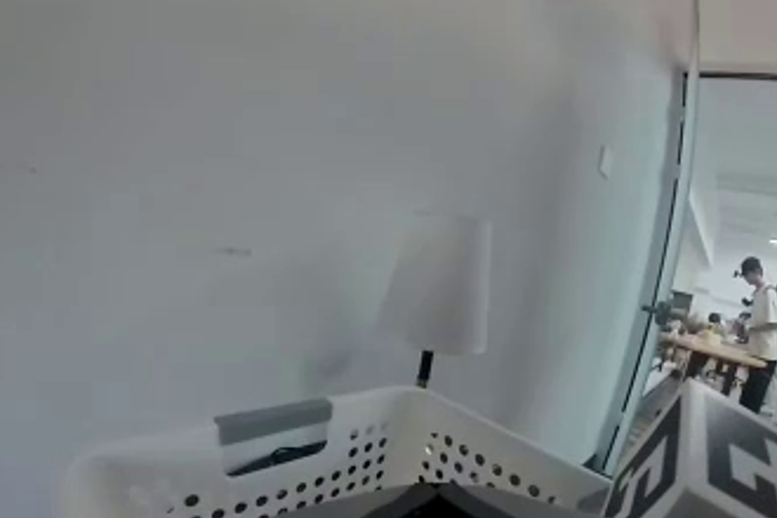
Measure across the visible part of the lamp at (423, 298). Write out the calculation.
Actual size ≈ 13.2 cm
Edges: (388, 297), (486, 302)
Apparent size = √((486 − 388)² + (302 − 297)²) = 98 px
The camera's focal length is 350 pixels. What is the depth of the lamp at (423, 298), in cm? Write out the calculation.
Distance = focal length × actual size / apparent size = 350 × 13.2 / 98 = 47.1 cm
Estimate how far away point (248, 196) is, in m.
0.383
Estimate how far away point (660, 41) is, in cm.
126.6
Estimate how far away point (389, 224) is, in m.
0.536
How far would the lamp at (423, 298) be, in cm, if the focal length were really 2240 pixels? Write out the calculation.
Distance = focal length × actual size / apparent size = 2240 × 13.2 / 98 = 301.7 cm
